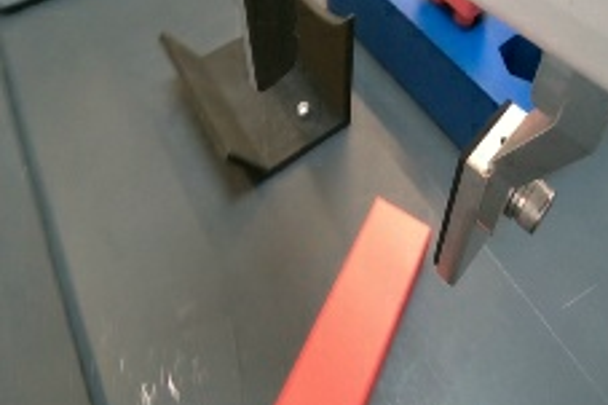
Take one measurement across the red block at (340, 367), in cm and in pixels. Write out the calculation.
True span ≈ 4.1 cm
Edge pixels: (301, 352), (373, 380)
Apparent span = √((373 − 301)² + (380 − 352)²) = 77 px
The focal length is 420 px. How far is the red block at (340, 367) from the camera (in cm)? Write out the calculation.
Distance = focal length × true span / apparent span = 420 × 4.1 / 77 = 22.4 cm
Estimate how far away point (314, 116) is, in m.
0.336
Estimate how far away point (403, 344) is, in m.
0.259
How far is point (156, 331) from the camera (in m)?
0.262
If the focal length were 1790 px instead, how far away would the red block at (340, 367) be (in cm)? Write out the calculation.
Distance = focal length × true span / apparent span = 1790 × 4.1 / 77 = 95.3 cm
